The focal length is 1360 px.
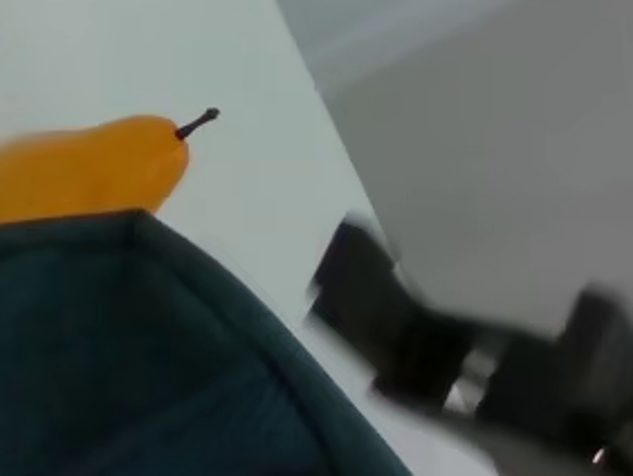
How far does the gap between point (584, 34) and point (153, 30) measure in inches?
38.13

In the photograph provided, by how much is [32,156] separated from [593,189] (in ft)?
4.034

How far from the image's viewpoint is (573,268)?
65.47 inches

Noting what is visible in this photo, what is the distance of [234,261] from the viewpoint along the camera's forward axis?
69.9 cm

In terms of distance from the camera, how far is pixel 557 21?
160.2 centimetres

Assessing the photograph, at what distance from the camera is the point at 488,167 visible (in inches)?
65.58

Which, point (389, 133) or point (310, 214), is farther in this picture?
point (389, 133)

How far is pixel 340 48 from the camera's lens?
1.487 meters

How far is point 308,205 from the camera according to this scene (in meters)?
0.813

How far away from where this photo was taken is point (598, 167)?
64.12 inches

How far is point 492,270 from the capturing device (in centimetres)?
169.2

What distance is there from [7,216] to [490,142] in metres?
1.224

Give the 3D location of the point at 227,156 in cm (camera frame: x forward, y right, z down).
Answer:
(73.9, -4.7, -4.4)

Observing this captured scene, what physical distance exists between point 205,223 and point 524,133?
1.012m

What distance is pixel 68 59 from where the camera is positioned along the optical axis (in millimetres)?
624

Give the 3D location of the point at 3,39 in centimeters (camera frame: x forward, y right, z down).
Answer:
(58.0, -13.6, -8.6)

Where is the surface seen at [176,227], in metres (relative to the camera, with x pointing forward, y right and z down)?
(0.656, -0.067, -0.004)

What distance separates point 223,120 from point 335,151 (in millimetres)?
152

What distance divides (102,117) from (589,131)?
42.30 inches
